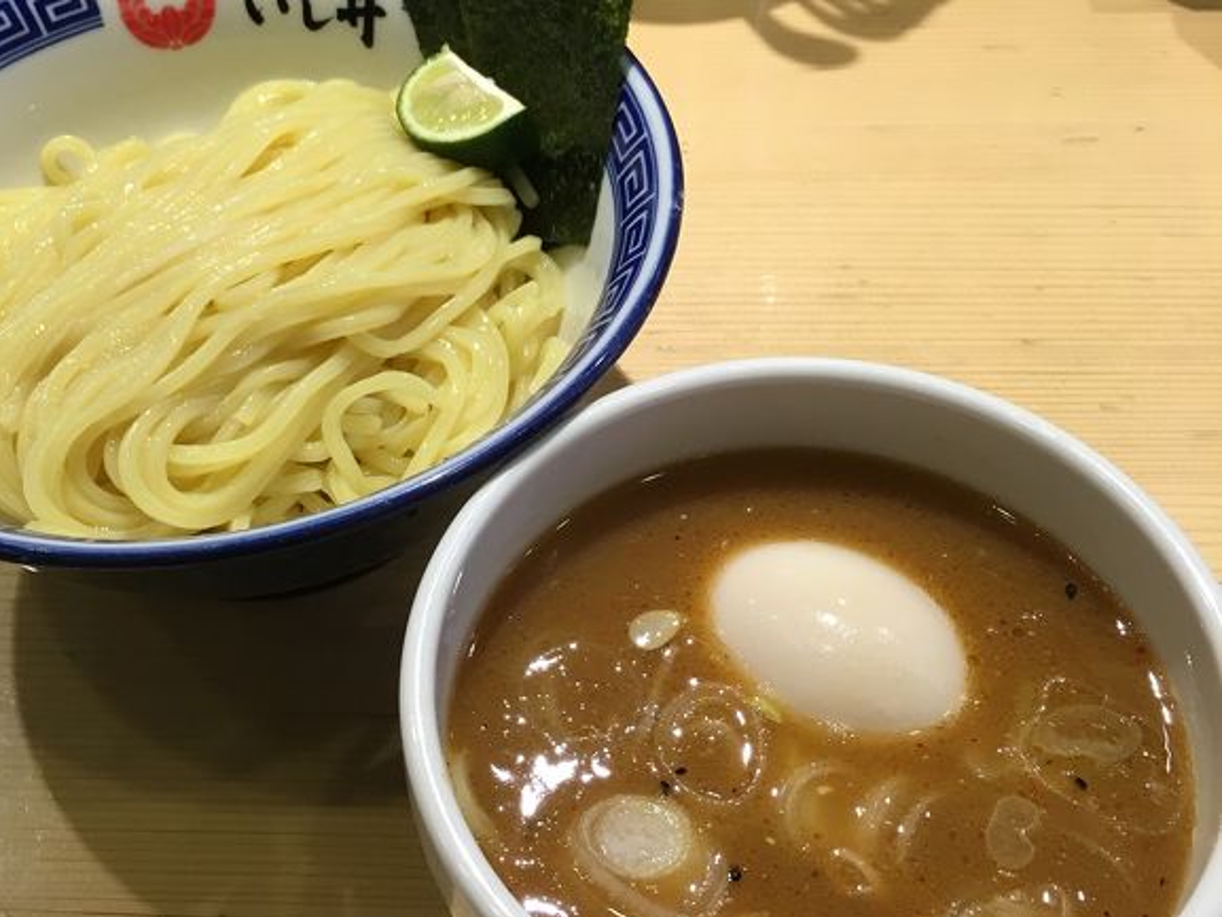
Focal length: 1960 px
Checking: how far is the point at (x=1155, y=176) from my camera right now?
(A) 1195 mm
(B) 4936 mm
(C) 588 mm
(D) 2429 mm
C

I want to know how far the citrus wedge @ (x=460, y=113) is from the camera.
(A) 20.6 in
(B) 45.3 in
A

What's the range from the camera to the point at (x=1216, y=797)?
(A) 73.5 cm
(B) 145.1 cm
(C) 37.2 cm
C

